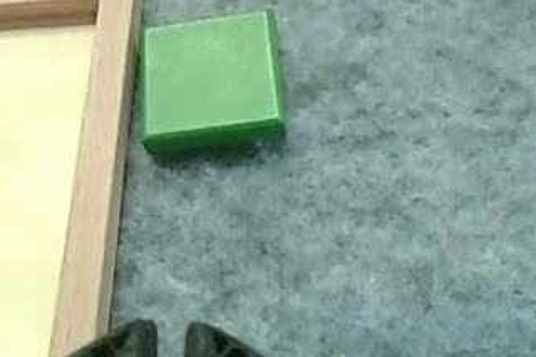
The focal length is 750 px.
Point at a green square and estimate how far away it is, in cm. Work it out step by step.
Location: (211, 72)
Endpoints: (143, 91), (281, 73)
Span in pixels = sqrt((281 - 143)^2 + (91 - 73)^2) = 139 px
Actual span: about 3.4 cm
Depth = focal length * actual span / span in pixels = 750 * 3.4 / 139 = 18.3 cm
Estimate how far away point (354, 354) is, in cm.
16.2
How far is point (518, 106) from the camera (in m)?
0.180
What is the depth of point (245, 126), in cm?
18.0
